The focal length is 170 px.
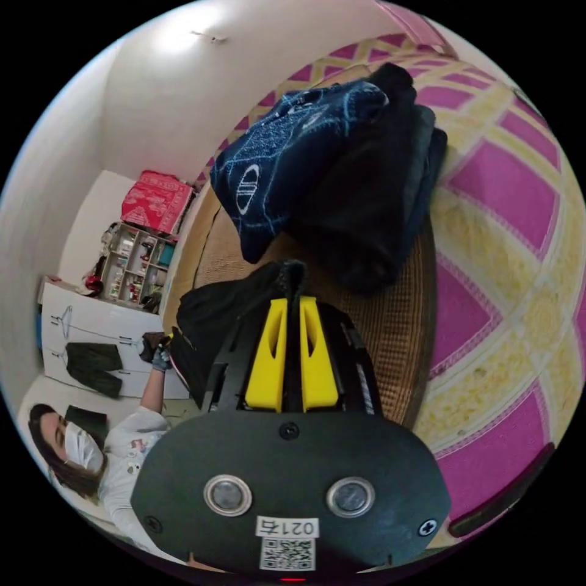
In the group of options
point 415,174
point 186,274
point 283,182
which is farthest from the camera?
point 186,274

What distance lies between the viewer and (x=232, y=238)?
627 mm

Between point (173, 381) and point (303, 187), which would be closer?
point (303, 187)

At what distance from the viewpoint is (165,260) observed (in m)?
2.517

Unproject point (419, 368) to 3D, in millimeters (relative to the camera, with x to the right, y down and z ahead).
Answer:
(150, 86, 166)

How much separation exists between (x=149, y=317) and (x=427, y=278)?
3.024 metres

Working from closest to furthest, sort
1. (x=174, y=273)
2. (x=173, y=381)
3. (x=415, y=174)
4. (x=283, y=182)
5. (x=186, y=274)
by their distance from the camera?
(x=415, y=174) → (x=283, y=182) → (x=186, y=274) → (x=174, y=273) → (x=173, y=381)

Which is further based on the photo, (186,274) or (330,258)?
(186,274)

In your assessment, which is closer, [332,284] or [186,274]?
[332,284]

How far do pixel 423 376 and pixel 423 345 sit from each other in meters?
0.038

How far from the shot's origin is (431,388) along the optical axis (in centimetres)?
15.1

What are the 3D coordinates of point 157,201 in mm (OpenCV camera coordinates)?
(-2257, -1570, 2013)

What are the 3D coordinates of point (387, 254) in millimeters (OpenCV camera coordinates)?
(85, -39, 141)

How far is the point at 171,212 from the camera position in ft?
7.239

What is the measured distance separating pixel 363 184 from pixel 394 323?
6.65 inches

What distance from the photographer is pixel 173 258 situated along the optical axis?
2208 mm

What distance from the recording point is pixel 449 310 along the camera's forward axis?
15.8cm

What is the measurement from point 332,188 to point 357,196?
0.124 feet

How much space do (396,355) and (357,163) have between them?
0.744ft

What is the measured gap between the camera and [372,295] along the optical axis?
9.00 inches

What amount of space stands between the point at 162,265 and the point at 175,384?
6.943ft

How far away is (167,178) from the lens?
6.554 feet

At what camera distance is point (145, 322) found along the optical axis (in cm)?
200.2
